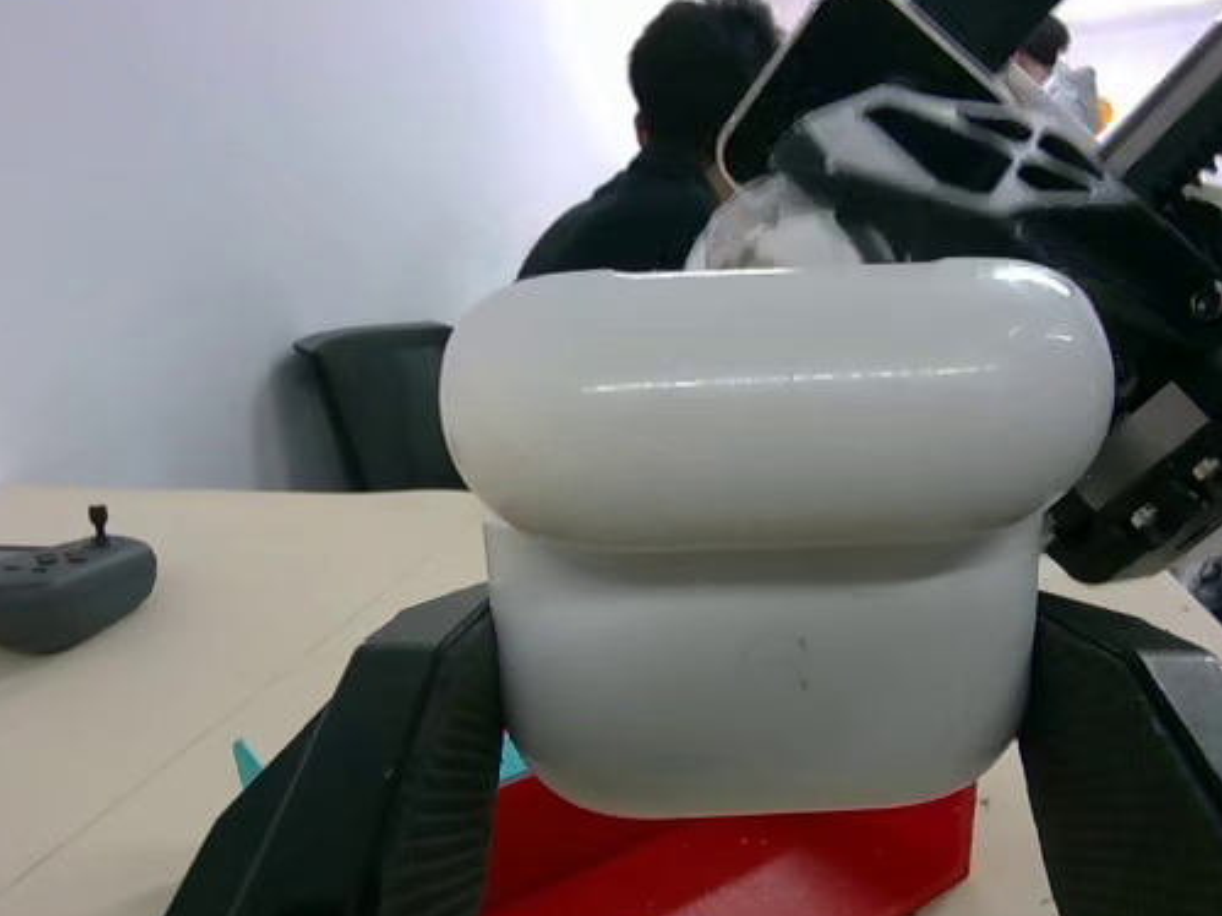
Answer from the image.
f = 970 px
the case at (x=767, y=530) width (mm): 50
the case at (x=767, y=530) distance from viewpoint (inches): 3.1
